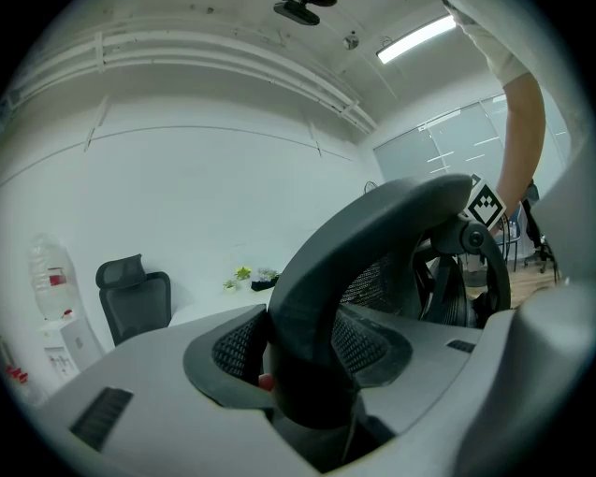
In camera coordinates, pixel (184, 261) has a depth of 0.81 m.
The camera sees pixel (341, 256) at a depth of 0.07 m.
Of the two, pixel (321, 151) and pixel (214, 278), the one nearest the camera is pixel (214, 278).
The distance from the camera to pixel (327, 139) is 2.13 m.
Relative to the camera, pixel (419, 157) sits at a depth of 1.89 m.
